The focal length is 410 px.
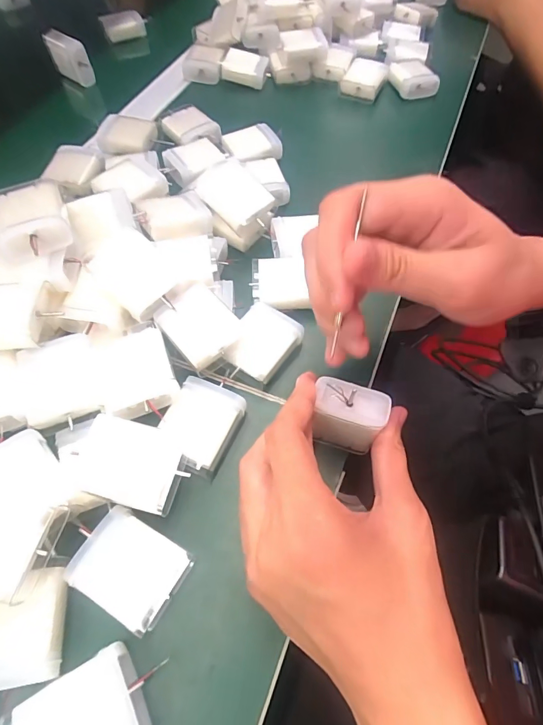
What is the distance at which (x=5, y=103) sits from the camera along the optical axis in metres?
0.985

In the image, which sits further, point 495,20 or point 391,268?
point 495,20

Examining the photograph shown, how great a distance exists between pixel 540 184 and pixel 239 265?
20.02 inches

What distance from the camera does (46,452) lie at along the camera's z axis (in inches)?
8.55

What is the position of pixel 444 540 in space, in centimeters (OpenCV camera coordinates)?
(15.8, 16.2, 37.1)

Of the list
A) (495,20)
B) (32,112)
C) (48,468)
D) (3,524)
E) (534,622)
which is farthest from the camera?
(32,112)

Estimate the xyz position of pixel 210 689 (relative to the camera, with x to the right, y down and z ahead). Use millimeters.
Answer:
(-29, 156, 194)

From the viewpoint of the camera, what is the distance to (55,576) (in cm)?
20.0

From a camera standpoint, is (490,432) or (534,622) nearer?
(534,622)

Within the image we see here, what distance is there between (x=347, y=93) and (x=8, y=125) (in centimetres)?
99.8

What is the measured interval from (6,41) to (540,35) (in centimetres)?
101.2

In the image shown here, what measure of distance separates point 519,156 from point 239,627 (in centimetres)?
65.3

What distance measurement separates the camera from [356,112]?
0.457 m

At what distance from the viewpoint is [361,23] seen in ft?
1.584

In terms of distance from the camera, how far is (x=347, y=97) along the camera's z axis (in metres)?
0.455

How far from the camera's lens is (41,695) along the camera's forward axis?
17.7cm

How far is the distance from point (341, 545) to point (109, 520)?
0.405ft

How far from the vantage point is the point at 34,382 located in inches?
9.19

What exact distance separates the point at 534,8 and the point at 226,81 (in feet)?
1.260

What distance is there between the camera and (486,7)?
521 millimetres

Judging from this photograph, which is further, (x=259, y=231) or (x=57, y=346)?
(x=259, y=231)

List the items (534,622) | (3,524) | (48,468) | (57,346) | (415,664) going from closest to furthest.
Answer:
1. (415,664)
2. (3,524)
3. (48,468)
4. (57,346)
5. (534,622)

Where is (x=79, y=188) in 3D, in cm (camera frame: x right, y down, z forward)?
(-16.7, -15.1, 35.4)
